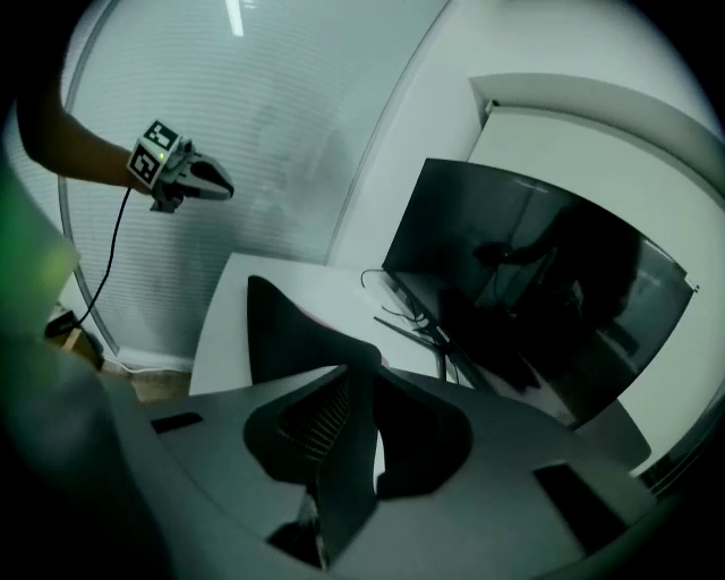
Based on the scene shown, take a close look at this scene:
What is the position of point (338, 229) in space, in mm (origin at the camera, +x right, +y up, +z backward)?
(-100, 222, -648)

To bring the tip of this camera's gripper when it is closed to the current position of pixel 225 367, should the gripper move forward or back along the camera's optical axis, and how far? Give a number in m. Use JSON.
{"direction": "forward", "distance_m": 0.118}

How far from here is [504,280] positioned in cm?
26.3

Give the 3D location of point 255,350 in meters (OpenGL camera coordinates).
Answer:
(-0.197, -0.118, -0.271)

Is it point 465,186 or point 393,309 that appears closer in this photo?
point 465,186

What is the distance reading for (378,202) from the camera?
2.134ft

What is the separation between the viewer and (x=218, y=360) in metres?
0.226

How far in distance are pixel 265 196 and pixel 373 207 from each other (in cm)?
39.9

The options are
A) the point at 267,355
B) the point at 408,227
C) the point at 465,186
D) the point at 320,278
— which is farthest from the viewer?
the point at 320,278

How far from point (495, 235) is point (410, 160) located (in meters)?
0.520

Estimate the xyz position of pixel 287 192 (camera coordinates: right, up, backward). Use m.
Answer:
(-0.249, 0.306, -0.490)

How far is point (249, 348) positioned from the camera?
26.9 cm

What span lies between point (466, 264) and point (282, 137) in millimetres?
605

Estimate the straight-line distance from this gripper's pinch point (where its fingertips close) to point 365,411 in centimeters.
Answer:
21.9

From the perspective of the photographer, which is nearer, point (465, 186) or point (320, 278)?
point (465, 186)

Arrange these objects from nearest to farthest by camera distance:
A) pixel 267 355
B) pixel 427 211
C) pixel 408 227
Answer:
1. pixel 267 355
2. pixel 427 211
3. pixel 408 227

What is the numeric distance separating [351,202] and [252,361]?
0.588 metres

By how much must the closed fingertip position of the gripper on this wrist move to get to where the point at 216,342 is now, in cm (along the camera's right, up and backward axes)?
(-26.3, -5.1, -14.4)

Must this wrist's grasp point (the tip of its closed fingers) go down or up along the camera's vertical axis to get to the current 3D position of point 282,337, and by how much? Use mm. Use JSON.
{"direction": "down", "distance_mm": 51}

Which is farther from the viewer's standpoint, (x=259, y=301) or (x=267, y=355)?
(x=259, y=301)

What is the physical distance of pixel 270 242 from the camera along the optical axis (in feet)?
1.846

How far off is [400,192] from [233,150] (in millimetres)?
616

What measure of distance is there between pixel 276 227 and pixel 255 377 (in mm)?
488

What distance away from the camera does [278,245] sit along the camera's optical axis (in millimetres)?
581

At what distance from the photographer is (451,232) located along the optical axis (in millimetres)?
369

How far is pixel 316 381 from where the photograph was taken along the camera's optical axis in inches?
3.12

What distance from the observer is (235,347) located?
0.263 meters
